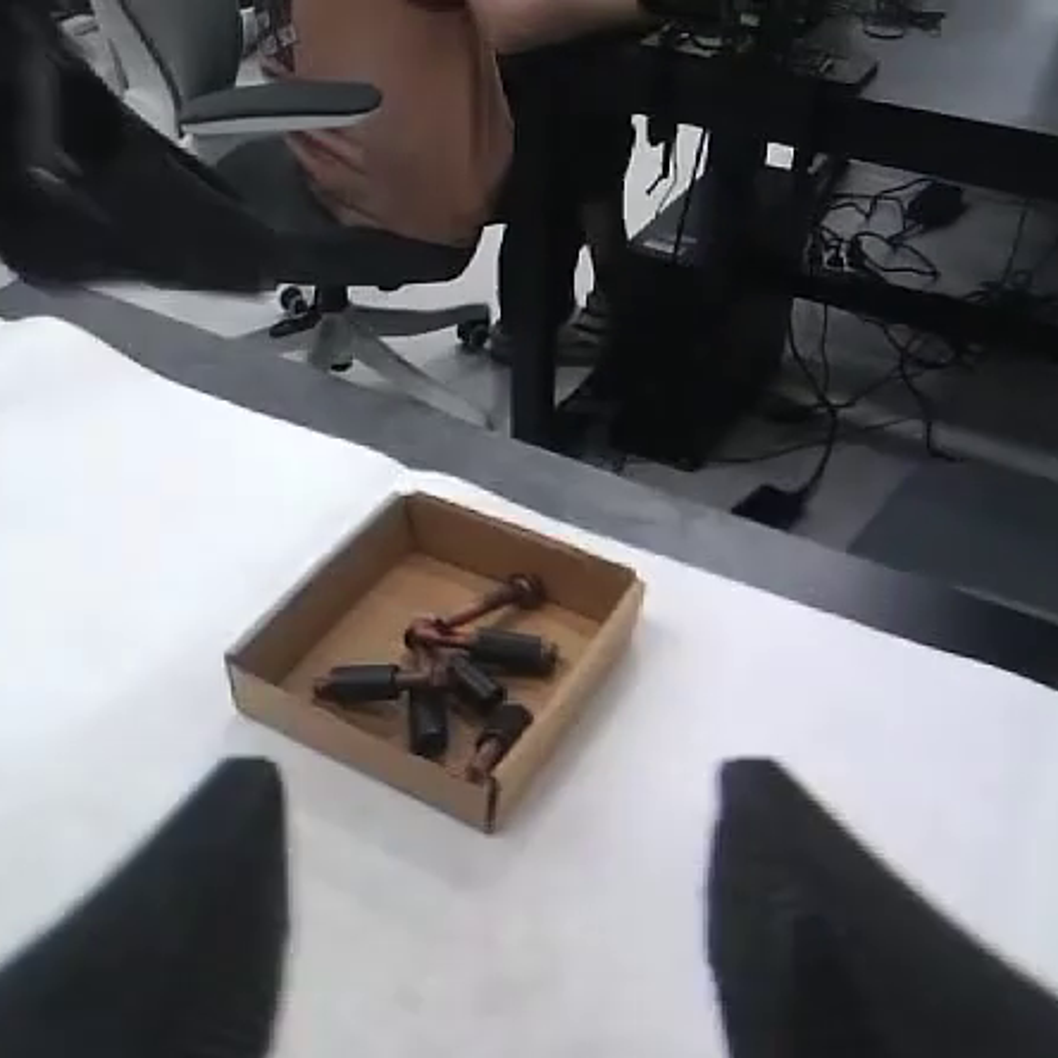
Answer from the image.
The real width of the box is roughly 0.157 meters.
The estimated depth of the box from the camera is 0.608 meters.
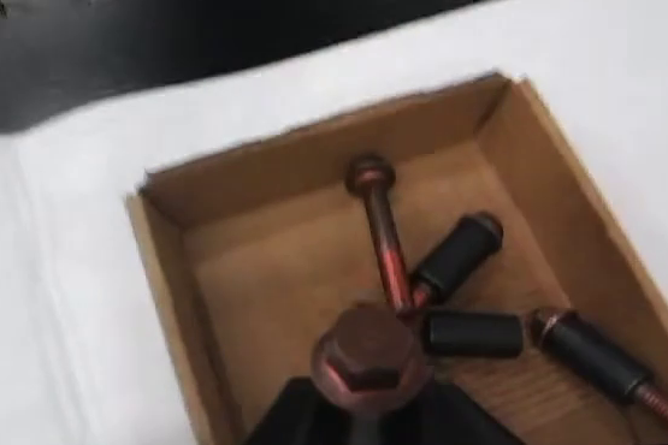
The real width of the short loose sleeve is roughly 0.017 meters.
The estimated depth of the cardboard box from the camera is 0.210 meters.
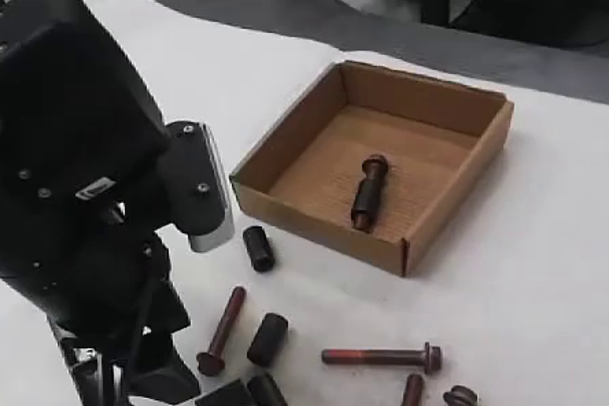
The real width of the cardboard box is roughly 0.156 meters.
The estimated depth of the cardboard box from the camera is 0.477 meters.
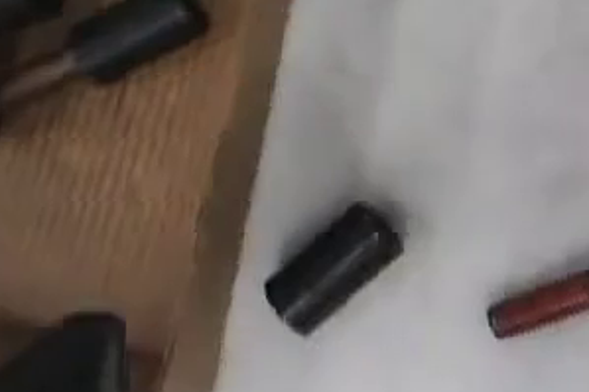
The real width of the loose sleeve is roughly 0.018 meters.
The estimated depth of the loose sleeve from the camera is 0.245 meters.
